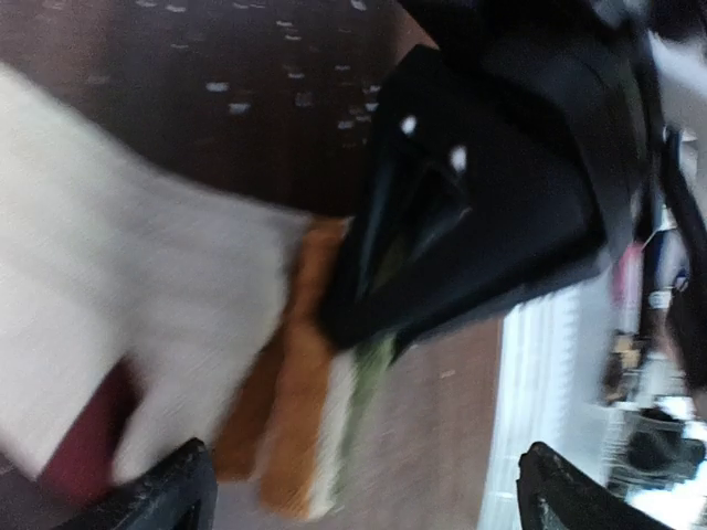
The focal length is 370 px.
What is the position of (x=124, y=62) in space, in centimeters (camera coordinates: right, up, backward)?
(-6.5, 5.8, -7.5)

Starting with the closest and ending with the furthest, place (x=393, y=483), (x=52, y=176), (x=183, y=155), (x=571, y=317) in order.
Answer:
(x=52, y=176), (x=183, y=155), (x=393, y=483), (x=571, y=317)

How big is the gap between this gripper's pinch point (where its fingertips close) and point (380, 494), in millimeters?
73

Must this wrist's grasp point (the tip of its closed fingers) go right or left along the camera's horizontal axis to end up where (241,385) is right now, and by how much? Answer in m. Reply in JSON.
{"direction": "left", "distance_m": 0.038}

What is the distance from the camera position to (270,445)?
9.6cm

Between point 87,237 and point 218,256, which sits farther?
point 218,256

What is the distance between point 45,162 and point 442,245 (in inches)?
3.83

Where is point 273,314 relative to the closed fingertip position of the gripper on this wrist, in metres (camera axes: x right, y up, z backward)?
(-0.028, 0.041, -0.018)

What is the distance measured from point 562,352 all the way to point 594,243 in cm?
23.5

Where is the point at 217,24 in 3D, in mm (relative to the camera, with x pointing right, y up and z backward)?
(-45, 78, -91)

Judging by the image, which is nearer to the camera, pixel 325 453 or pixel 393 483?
pixel 325 453

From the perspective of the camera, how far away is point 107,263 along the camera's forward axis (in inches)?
3.08

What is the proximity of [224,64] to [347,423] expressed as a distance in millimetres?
111

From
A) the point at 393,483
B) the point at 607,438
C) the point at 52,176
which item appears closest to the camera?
the point at 52,176

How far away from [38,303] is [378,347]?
0.092 meters

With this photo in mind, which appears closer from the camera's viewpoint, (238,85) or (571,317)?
(238,85)

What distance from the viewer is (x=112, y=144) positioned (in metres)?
0.077

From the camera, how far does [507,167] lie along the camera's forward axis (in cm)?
6.4

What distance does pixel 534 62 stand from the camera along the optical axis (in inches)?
1.93

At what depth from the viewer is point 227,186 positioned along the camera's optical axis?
100mm

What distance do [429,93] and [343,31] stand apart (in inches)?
2.86

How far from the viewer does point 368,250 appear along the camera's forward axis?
0.102m

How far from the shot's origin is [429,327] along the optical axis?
0.333 feet

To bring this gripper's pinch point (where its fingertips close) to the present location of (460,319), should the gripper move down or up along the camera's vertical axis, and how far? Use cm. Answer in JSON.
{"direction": "up", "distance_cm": 4.1}

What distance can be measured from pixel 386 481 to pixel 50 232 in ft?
0.520

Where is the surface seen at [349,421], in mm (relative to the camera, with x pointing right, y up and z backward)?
(-4, -40, -97)

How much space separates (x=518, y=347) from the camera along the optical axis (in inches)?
8.79
